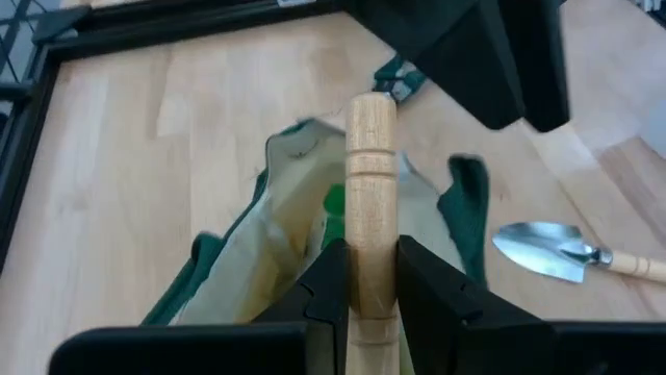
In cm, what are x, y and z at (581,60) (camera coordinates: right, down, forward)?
(27.8, -14.7, 37.7)

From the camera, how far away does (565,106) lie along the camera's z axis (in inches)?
4.55

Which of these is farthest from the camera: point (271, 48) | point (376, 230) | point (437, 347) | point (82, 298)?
point (271, 48)

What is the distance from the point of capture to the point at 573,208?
0.287 metres

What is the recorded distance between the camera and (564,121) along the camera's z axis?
0.116m

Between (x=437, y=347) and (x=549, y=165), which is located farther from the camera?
(x=549, y=165)

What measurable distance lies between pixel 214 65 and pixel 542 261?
1.294ft

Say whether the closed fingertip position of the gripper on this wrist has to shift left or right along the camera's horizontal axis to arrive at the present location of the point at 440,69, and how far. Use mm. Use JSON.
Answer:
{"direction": "right", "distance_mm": 25}

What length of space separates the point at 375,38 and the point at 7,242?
0.425 m

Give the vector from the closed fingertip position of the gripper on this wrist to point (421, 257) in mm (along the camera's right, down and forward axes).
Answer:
(12, -2, -22)

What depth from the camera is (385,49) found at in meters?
0.400

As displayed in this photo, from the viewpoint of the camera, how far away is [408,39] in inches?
4.54

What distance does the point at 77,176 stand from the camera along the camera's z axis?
0.327 metres

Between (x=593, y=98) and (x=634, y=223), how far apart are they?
145mm

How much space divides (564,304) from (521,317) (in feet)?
0.795

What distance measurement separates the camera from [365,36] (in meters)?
0.413

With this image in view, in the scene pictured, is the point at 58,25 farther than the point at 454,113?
Yes

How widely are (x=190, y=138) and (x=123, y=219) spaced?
0.100 m

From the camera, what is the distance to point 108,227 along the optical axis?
0.298 meters

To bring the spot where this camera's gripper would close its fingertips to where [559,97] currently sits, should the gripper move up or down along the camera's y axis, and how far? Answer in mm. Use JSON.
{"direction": "up", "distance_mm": 52}

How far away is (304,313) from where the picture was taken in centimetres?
6.1

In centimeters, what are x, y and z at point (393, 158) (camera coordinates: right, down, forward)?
(1.8, -1.0, 10.6)

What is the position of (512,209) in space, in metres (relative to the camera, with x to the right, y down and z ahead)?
(0.152, 0.017, 0.289)

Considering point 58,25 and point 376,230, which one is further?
point 58,25

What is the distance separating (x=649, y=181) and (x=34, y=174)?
22.80 inches

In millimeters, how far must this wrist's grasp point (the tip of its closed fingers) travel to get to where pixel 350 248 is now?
10

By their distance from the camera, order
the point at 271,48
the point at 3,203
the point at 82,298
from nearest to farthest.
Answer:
the point at 82,298, the point at 3,203, the point at 271,48
